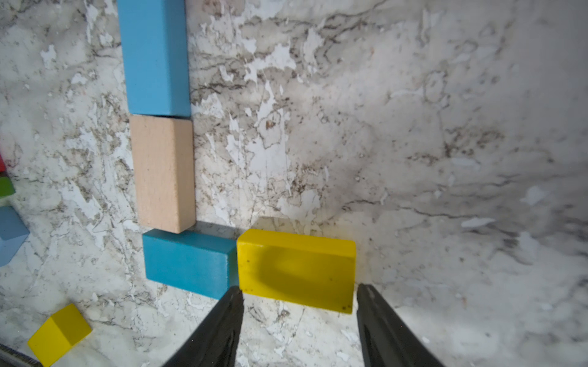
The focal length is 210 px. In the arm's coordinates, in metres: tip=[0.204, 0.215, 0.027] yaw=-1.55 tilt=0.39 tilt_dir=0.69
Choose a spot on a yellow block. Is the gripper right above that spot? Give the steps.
Yellow block: pixel (295, 270)
Where the gripper would land: (296, 298)
Gap right in the picture ≈ -0.001 m
Gap up in the picture ≈ 0.013 m
Picture right, in the arm's axes = (cos(yaw), sin(yaw)) = (cos(-1.55), sin(-1.55)) = (0.021, -1.000)
Picture up, in the arm's axes = (-sin(yaw), cos(yaw)) = (1.000, 0.021)
Move = gap right × picture right + gap up × picture up = -0.001 × (0.021, -1.000) + 0.013 × (1.000, 0.021) = (0.013, 0.001) m
Goal = tip + move = (0.204, 0.215) + (0.013, 0.001) = (0.217, 0.216) m
Distance to move = √(0.013² + 0.001²) = 0.013 m
Lined up (within 0.02 m)? 0.013 < 0.02, so yes
